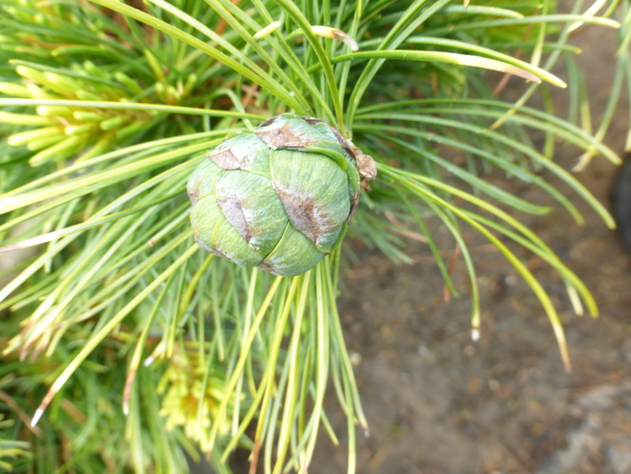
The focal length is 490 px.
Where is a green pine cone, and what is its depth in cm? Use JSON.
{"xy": [277, 195], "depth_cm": 11.8}
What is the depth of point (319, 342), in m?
0.151
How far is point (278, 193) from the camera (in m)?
0.117
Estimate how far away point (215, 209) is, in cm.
12.0
